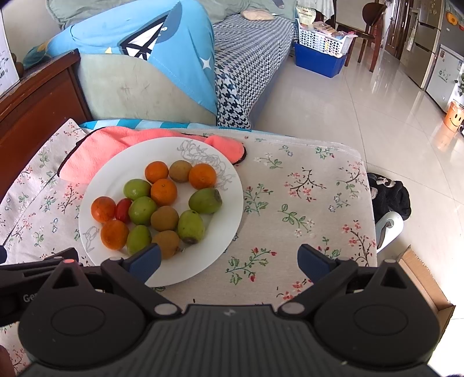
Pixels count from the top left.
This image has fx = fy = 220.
The matte tan round fruit at pixel (165, 219) is roughly 0.029 m across.
The depth of the pink towel is 0.292 m.
The straight-line distance between the matte tan round fruit at pixel (165, 219) and the white plate at pixel (128, 165) is 0.117 m.
